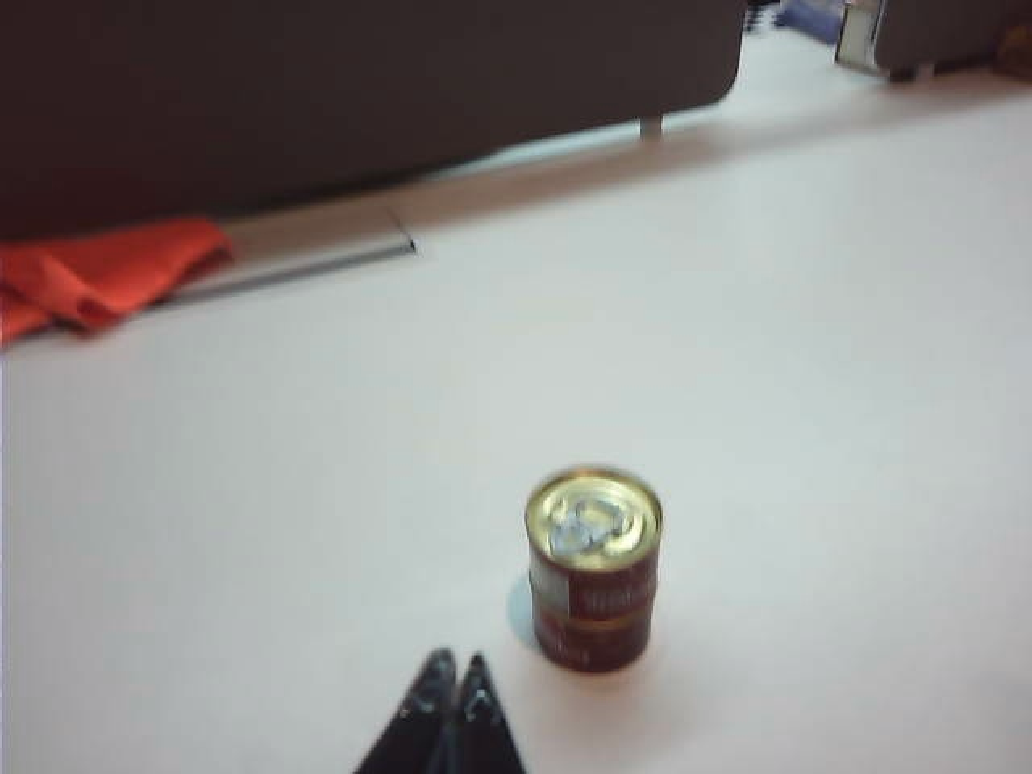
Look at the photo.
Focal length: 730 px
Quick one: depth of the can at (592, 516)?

288 mm

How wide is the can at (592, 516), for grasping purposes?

50 mm

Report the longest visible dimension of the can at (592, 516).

83 mm

